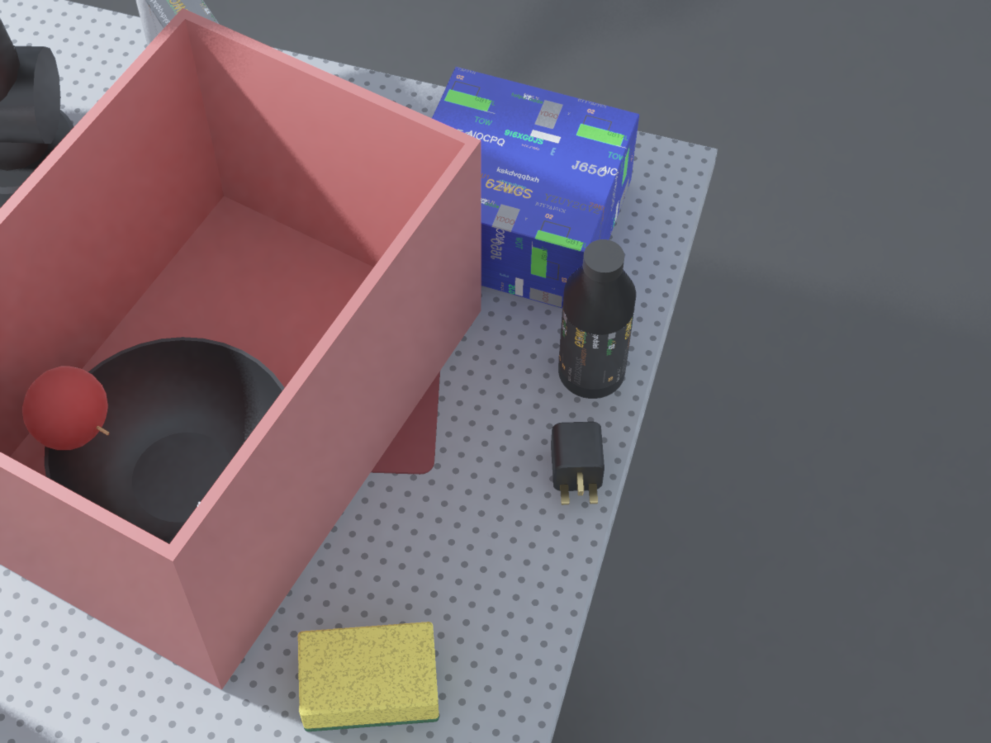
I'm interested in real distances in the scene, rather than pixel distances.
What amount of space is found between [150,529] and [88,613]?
7.7 centimetres

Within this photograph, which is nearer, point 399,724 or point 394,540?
point 399,724

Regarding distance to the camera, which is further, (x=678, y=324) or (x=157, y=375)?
(x=678, y=324)

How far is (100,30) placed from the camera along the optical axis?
152.3 centimetres

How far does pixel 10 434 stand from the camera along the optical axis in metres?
1.265

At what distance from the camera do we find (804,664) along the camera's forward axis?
6.274ft

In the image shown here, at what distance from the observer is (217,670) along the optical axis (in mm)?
1158

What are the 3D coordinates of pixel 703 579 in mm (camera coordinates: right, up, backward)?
(250, -250, -1969)

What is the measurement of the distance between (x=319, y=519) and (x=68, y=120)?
0.458 meters

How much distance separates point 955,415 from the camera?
2.090 metres

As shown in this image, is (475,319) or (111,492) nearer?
(111,492)

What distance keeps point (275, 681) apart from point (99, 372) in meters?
0.276

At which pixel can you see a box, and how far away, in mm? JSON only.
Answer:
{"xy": [540, 177], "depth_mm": 1320}

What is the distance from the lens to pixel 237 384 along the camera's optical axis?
1280 mm

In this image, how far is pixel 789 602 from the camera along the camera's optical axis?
1954 mm

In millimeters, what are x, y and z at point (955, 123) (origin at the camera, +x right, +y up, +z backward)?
(661, 356, -2344)

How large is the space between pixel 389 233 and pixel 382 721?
1.291ft

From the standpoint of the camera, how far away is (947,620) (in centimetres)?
194.3

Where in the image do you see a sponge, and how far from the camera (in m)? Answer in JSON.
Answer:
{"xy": [367, 676], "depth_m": 1.154}
